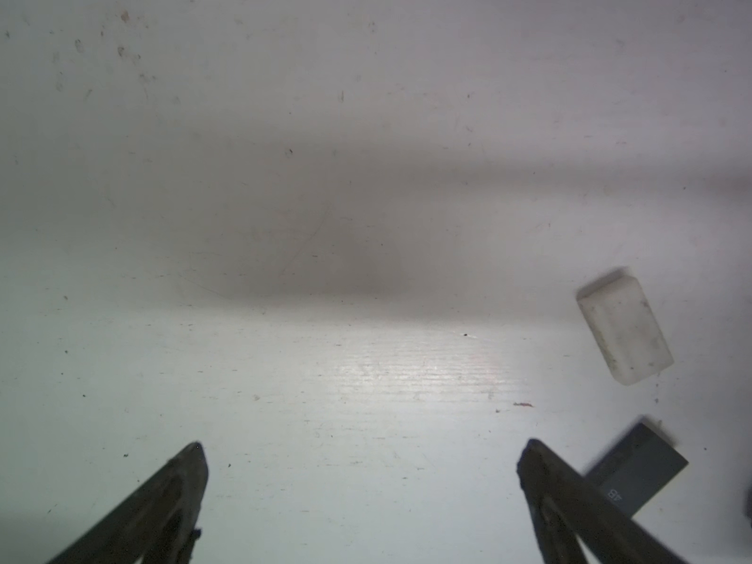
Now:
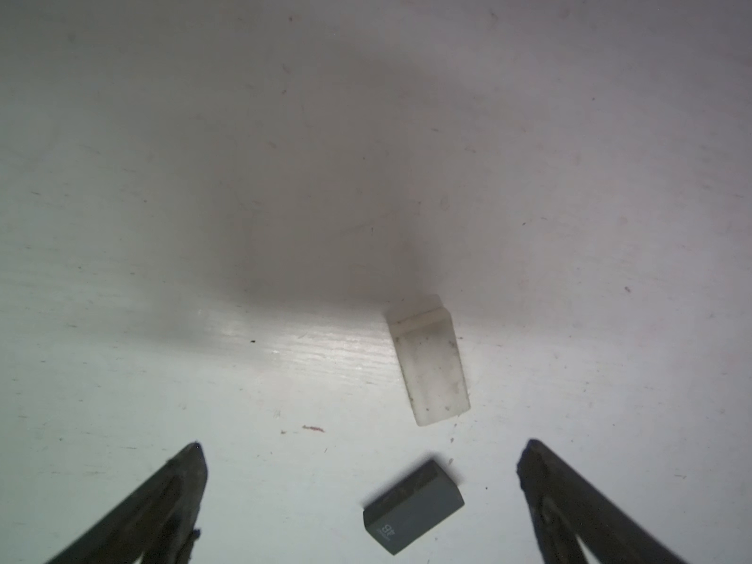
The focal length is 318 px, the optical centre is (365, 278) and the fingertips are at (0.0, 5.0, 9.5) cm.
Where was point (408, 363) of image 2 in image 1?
[606, 327]
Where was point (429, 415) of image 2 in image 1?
[634, 373]
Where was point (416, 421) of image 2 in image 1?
[621, 382]
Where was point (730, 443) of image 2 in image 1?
out of view
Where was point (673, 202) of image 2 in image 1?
out of view
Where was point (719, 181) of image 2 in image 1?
out of view
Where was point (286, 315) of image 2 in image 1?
[488, 310]
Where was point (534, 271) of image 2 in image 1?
[706, 225]
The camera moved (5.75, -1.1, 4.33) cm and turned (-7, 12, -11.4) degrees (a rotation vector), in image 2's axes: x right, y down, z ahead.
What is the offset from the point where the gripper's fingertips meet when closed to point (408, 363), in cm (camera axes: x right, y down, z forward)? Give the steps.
In image 1: (606, 327)
Lens distortion: small
Without the rotation = (606, 327) rotated by (7, -12, 11.4) degrees = (503, 319)
Shift in x = 503 - 408 = 95 px
Pixels from centre = 503 - 365 = 138 px
Depth = (focal length · move right - pixels from centre · move ahead) / shift = (318 · 5.75 - 138 · 4.33) / 95 = (1828.5 - 597.54) / 95 = 1230.96 / 95 = 13.0 cm
Right of the camera ≈ 1.8 cm
Down from the camera ≈ 3.2 cm
Offset = (right, down, depth) - fingertips = (1.8, 3.2, 13.0) - (0.0, 5.0, 9.5) = (1.8, -1.8, 3.5) cm
Between the fingers? no
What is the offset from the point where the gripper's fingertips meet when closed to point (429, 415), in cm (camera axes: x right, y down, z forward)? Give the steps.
In image 1: (634, 373)
Lens distortion: small
Without the rotation = (634, 373) rotated by (7, -12, 11.4) degrees = (514, 360)
Shift in x = 514 - 429 = 85 px
Pixels from centre = 514 - 365 = 149 px
Depth = (focal length · move right - pixels from centre · move ahead) / shift = (318 · 5.75 - 149 · 4.33) / 85 = (1828.5 - 645.17) / 85 = 1183.33 / 85 = 13.9 cm
Right of the camera ≈ 2.8 cm
Down from the camera ≈ 5.6 cm
Offset = (right, down, depth) - fingertips = (2.8, 5.6, 13.9) - (0.0, 5.0, 9.5) = (2.8, 0.6, 4.4) cm
Between the fingers? no
